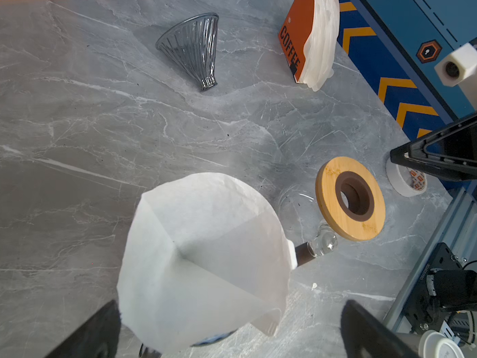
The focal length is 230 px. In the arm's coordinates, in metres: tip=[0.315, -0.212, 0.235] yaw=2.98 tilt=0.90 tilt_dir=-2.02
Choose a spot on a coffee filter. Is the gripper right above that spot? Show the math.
Coffee filter: at (207, 252)
Where the gripper would land: (198, 304)
Error right in the image ≈ 0.016 m
Error up in the image ≈ 0.035 m
Image right, in the arm's axes = (cos(yaw), sin(yaw)) = (cos(2.98), sin(2.98)) = (-0.987, 0.161)
Image up, in the arm's axes = (-sin(yaw), cos(yaw)) = (-0.161, -0.987)
Move = error right * image right + error up * image up = 0.016 * (-0.987, 0.161) + 0.035 * (-0.161, -0.987) = (-0.021, -0.032) m
Target = tip + move = (0.315, -0.212) + (-0.021, -0.032) = (0.294, -0.244) m
Length of the move = sqrt((-0.021)^2 + (-0.032)^2) = 0.038 m
Lined up (within 0.02 m)? 0.038 >= 0.02, so no
